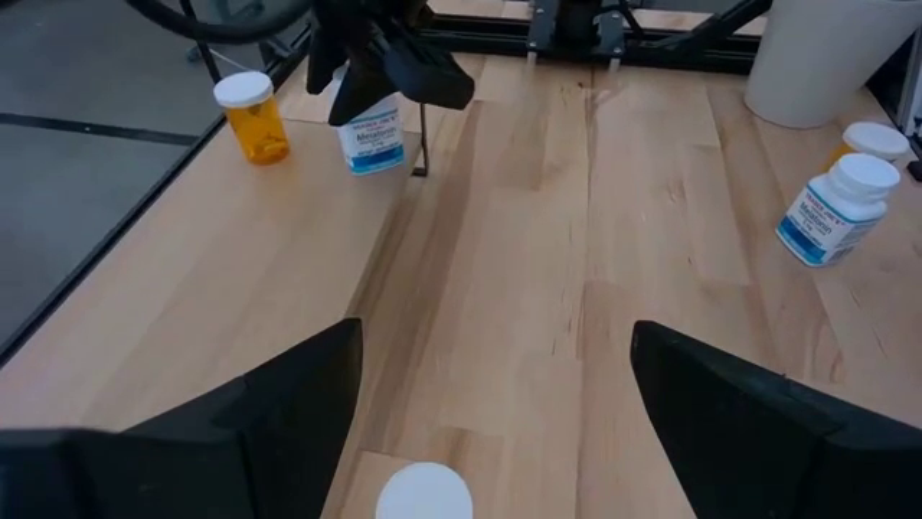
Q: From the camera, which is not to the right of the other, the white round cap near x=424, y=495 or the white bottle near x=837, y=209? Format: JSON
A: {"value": "the white round cap"}
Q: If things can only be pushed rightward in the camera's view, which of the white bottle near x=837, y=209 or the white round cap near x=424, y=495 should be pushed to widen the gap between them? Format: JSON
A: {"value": "the white bottle"}
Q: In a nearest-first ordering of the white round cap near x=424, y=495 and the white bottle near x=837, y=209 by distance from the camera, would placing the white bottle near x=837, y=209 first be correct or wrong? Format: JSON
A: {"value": "wrong"}
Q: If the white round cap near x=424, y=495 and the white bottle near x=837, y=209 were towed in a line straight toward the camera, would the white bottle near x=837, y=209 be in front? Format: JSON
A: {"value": "no"}
